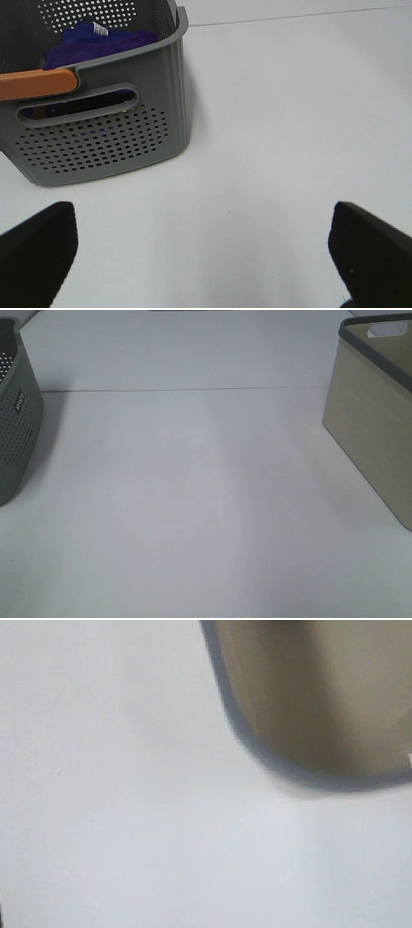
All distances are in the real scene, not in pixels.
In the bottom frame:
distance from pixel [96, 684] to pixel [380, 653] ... 8 inches.
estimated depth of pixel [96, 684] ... 17 inches.
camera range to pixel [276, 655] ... 17 inches.
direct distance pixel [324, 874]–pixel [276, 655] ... 6 inches.
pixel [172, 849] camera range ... 17 inches.
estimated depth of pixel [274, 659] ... 17 inches.
